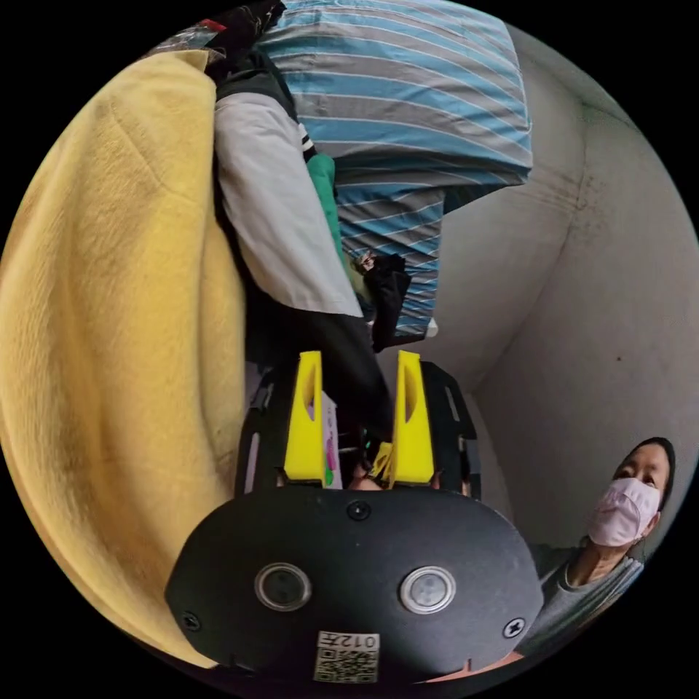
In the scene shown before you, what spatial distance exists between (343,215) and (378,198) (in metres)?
0.134

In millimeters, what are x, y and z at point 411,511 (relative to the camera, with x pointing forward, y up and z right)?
(45, -43, 16)

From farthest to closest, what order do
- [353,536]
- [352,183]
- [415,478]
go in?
1. [352,183]
2. [415,478]
3. [353,536]

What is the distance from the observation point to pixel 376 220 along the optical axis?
639 mm

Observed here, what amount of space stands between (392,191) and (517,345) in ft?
10.408

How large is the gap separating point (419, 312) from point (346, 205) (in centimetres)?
67.7

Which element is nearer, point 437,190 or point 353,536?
point 353,536

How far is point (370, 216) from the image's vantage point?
62.1 cm

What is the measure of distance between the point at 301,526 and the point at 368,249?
2.704 ft

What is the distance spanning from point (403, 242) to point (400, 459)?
82.7cm

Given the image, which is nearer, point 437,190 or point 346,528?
point 346,528

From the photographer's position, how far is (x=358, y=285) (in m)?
0.629

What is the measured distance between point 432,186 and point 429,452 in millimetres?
787

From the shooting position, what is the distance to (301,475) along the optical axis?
62 mm

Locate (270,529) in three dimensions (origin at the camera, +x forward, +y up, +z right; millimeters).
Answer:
(41, -47, -22)

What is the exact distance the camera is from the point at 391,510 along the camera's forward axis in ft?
0.151

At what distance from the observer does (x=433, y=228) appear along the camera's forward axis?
67.5cm

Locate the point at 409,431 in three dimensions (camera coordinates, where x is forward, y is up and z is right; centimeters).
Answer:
(7.5, -3.0, 2.2)

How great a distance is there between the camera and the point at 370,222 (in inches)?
25.22

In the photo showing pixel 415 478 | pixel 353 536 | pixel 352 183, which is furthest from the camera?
pixel 352 183

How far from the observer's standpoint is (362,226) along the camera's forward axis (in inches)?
25.65

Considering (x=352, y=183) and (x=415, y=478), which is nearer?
(x=415, y=478)

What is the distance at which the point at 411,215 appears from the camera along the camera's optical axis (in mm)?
627
